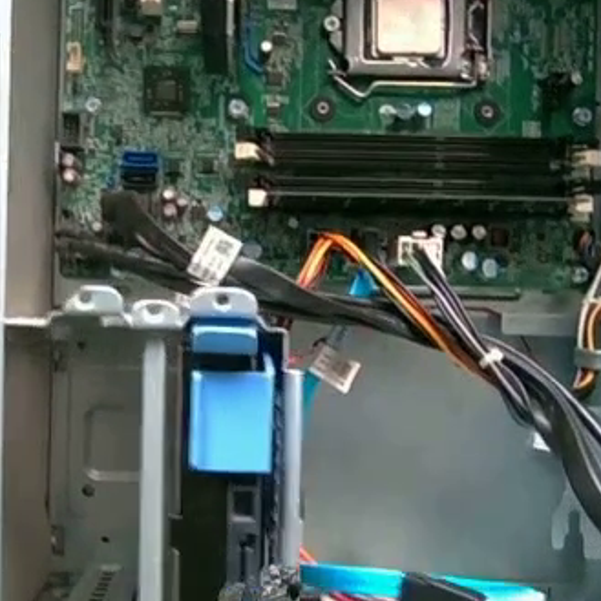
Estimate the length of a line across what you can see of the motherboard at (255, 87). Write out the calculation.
Real span ≈ 24.5 cm
Opposite edges: (62, 86), (597, 91)
Span in pixels = √((597 − 62)² + (91 − 86)²) = 535 px
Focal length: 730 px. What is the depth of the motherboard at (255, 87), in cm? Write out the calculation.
Distance = focal length × real span ÷ span in pixels = 730 × 24.5 ÷ 535 = 33.4 cm
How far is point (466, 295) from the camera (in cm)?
33.5
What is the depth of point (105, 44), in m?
0.33
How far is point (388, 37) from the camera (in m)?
0.32
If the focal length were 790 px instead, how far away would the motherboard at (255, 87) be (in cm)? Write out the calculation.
Distance = focal length × real span ÷ span in pixels = 790 × 24.5 ÷ 535 = 36.2 cm
